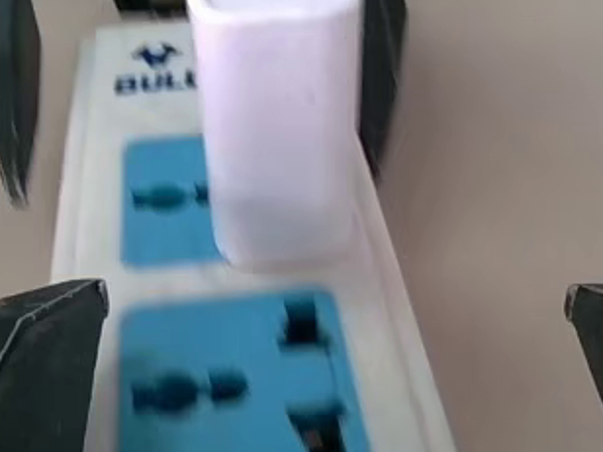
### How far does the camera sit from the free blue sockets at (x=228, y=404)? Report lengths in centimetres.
11.3 cm

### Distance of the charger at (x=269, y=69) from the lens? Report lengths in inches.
4.2 in

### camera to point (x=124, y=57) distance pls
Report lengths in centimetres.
17.0 cm

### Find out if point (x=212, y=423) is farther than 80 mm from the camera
yes

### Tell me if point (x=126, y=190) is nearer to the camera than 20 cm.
yes

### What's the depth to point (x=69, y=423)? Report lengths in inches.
3.6 in

